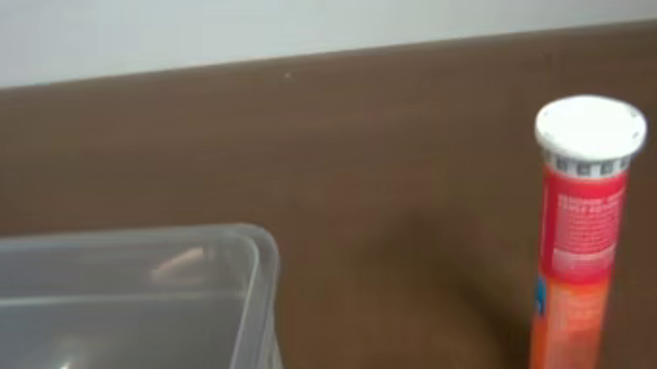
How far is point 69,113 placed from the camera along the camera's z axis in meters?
0.594

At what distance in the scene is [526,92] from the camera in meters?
0.495

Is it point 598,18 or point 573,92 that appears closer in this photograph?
point 573,92

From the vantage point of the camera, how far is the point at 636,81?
1.593 feet

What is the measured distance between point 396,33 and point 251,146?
0.677 feet

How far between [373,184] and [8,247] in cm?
23.2

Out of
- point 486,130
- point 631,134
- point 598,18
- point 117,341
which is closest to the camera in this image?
point 631,134

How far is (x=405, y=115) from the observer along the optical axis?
0.494m

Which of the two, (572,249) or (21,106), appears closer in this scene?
(572,249)

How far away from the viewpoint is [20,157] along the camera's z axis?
534 millimetres

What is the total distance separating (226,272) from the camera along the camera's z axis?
0.838ft

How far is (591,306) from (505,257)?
0.117 metres

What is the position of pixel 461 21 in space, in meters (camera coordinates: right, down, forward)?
(0.126, -0.155, 0.591)

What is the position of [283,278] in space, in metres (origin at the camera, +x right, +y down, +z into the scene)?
(-0.026, 0.054, 0.361)

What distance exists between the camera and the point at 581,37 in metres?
0.562

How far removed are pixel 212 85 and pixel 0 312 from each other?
34.6 centimetres

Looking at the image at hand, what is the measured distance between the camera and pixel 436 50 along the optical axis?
0.584m

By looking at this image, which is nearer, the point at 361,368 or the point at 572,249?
the point at 572,249

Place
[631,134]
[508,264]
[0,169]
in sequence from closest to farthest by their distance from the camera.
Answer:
1. [631,134]
2. [508,264]
3. [0,169]

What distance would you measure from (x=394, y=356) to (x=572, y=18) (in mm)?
414

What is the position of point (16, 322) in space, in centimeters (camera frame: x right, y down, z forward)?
(-15.1, 6.7, 29.6)

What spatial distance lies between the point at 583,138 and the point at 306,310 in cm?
18.7

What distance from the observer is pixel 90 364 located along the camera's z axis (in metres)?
0.310
